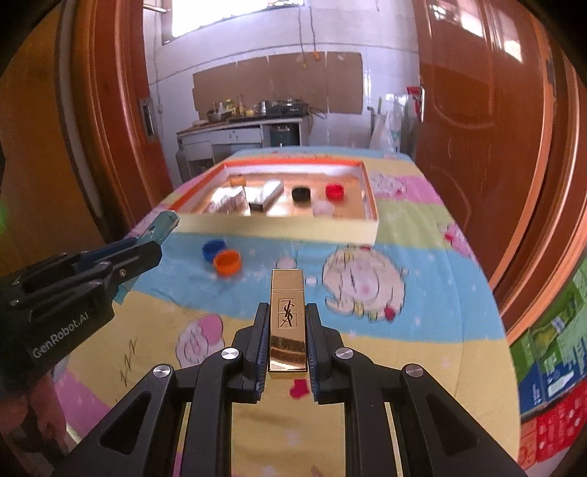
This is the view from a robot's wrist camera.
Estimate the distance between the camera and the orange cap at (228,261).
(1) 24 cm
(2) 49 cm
(1) 24 cm
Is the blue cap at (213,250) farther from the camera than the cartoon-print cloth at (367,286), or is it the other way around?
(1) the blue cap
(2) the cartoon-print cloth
(1) the blue cap
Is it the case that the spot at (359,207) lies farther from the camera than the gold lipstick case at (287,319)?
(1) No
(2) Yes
(2) Yes
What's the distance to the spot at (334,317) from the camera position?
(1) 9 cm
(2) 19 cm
(2) 19 cm
